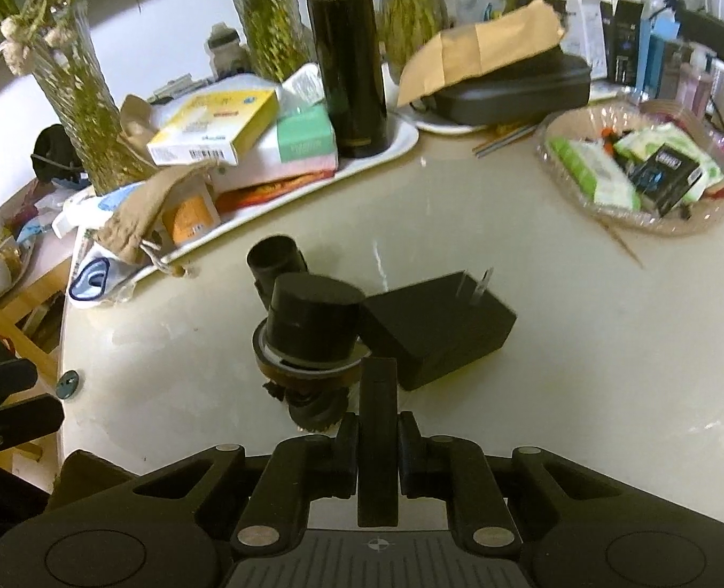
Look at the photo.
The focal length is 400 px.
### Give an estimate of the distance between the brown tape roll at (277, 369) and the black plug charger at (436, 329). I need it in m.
0.093 meters

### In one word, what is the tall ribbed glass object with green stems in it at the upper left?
Vase

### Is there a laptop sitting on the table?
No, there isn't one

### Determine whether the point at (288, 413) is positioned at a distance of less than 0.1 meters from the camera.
no

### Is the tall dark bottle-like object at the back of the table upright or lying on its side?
Upright

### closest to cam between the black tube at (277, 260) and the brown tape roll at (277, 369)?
the brown tape roll

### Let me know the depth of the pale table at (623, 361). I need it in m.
0.231 meters

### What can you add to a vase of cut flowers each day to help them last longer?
Fresh water

